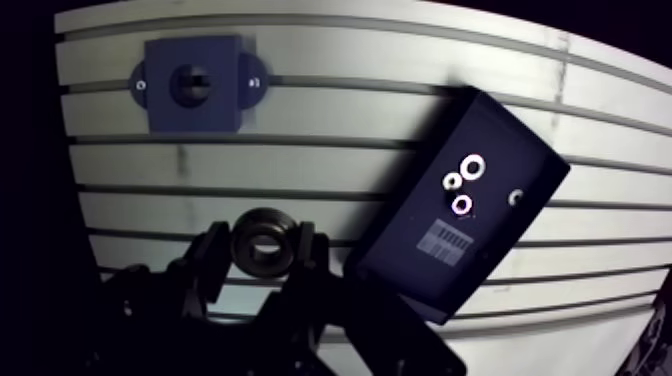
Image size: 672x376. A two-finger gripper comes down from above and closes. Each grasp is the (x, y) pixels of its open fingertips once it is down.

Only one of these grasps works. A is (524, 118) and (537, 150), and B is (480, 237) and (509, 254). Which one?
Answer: B

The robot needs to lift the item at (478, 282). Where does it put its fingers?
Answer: [[476, 238], [507, 261]]

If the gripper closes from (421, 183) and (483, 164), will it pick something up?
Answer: No

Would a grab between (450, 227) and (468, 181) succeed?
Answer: Yes

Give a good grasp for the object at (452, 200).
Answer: [[437, 212], [480, 195]]

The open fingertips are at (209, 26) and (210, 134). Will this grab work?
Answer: Yes

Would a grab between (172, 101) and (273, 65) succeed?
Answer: No

